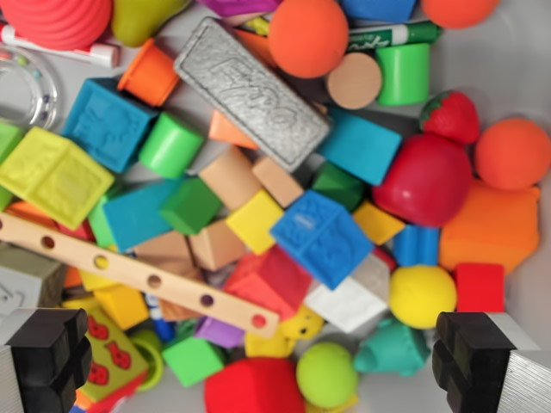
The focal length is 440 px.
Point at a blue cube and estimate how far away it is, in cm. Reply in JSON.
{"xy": [320, 238], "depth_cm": 33.8}
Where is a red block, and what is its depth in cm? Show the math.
Location: (254, 387)
Opposite edges: (204, 385), (297, 385)
Apparent size = 297 - 204 = 93 px
Real size ≈ 9.5 cm
Distance = focal length * real size / apparent size = 440 * 9.5 / 93 = 44.9 cm
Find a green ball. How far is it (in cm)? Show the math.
Location: (327, 374)
Opposite edges: (296, 377), (358, 377)
Apparent size = 358 - 296 = 62 px
Real size ≈ 6.1 cm
Distance = focal length * real size / apparent size = 440 * 6.1 / 62 = 43.3 cm
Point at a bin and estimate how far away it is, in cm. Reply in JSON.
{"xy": [516, 60], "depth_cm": 38.1}
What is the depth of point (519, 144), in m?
0.355
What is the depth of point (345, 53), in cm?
36.5
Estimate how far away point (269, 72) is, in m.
0.328
